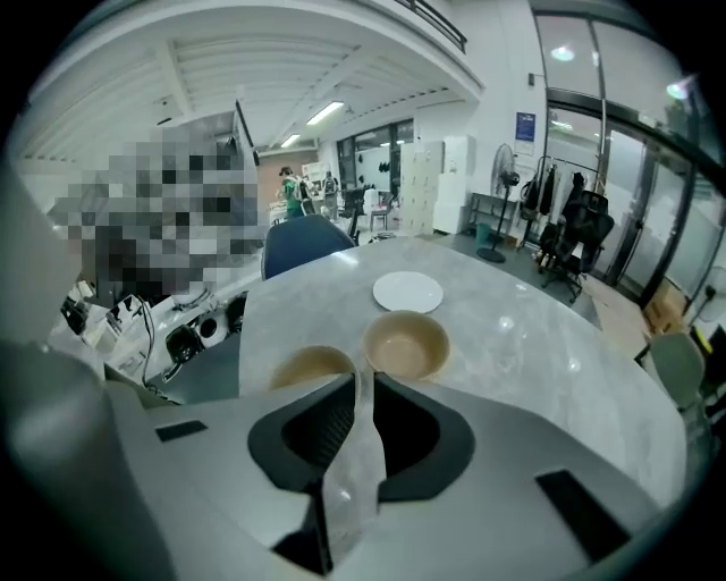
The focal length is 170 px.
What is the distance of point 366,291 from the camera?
0.399 metres

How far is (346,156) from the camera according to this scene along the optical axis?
480.7cm

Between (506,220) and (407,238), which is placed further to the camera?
(506,220)

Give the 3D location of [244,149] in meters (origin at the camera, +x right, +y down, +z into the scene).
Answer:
(-0.746, -0.888, 0.763)

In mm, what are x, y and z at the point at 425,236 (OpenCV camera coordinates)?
(1173, -1022, 3054)

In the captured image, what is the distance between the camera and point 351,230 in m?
1.590

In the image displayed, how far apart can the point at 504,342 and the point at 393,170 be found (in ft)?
16.212

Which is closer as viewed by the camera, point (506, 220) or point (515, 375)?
point (515, 375)

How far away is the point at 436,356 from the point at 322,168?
643.4cm

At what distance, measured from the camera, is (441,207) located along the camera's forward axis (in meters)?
2.688

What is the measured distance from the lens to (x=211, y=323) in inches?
48.34

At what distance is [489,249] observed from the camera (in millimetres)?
2108

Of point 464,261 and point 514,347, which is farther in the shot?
point 464,261

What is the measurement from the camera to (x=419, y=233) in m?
3.369

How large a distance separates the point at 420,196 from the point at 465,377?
138.38 inches

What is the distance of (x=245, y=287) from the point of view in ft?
3.901

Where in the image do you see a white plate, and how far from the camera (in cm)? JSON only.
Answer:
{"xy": [408, 292], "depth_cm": 37.3}

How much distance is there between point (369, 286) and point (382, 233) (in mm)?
3331
